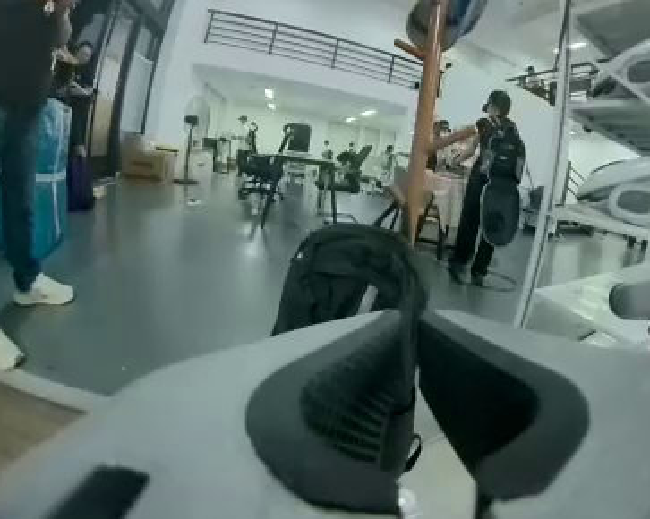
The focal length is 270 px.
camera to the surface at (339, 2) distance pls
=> Depth: 4.348m.
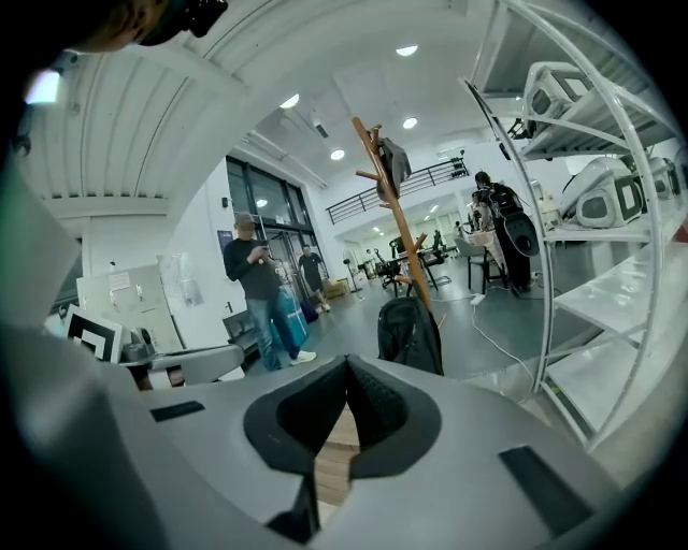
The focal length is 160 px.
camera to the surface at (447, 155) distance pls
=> Depth: 4.821m.
